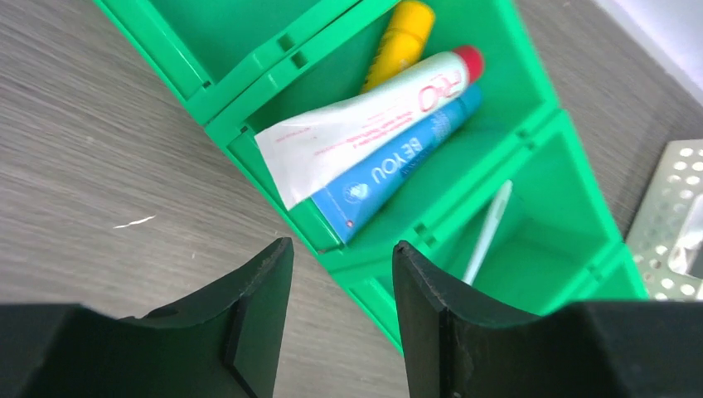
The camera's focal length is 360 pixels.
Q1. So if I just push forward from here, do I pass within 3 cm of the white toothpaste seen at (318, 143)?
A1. yep

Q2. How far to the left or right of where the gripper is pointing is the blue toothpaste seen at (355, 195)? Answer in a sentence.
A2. With respect to the gripper tips, the lateral displacement of the blue toothpaste seen at (355, 195) is 0.8 cm right.

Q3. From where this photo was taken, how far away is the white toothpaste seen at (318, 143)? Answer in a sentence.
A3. The camera is separated from the white toothpaste seen at (318, 143) by 19.4 cm.

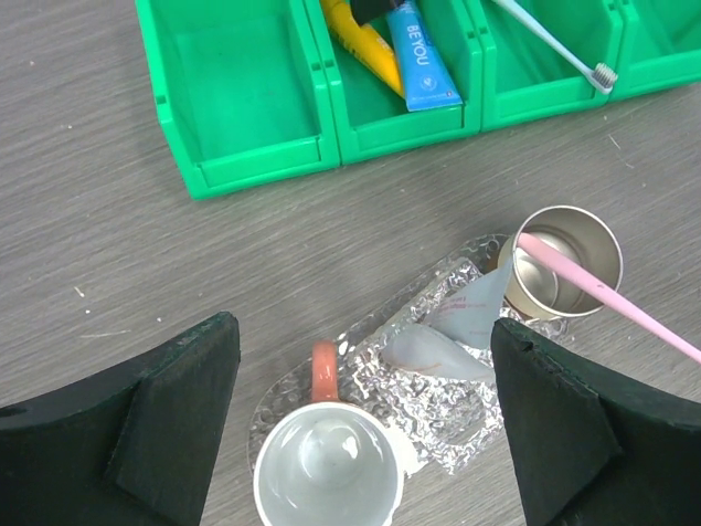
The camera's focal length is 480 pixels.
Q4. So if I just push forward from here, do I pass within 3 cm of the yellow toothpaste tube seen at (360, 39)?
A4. nope

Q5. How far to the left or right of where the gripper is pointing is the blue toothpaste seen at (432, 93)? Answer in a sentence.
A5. With respect to the gripper tips, the lateral displacement of the blue toothpaste seen at (432, 93) is 5.1 cm right.

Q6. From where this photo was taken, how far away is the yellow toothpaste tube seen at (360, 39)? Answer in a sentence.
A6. The camera is separated from the yellow toothpaste tube seen at (360, 39) by 40.6 cm.

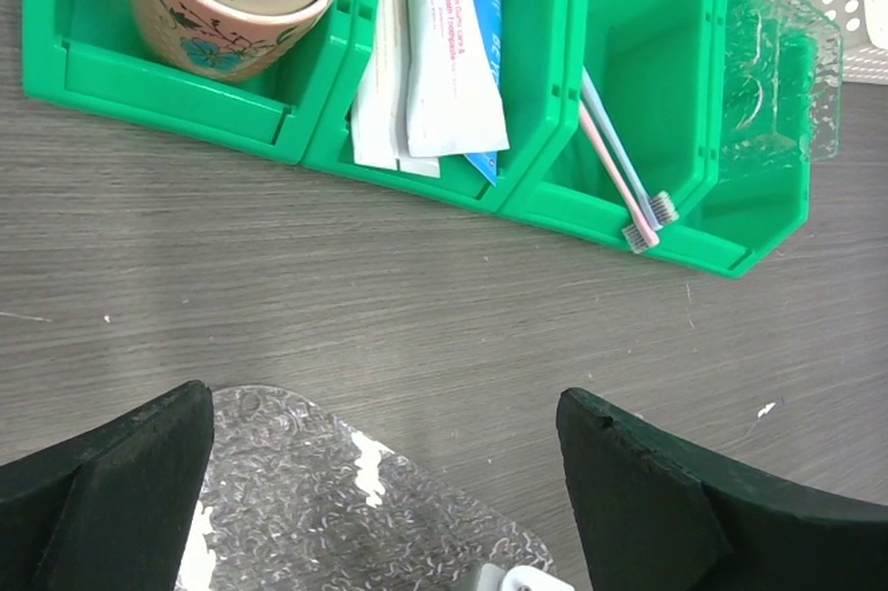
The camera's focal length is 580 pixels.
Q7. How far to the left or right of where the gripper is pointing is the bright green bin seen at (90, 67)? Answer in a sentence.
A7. With respect to the gripper tips, the lateral displacement of the bright green bin seen at (90, 67) is 11.9 cm left.

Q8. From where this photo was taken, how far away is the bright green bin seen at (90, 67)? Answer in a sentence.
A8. The camera is separated from the bright green bin seen at (90, 67) by 23.2 cm.

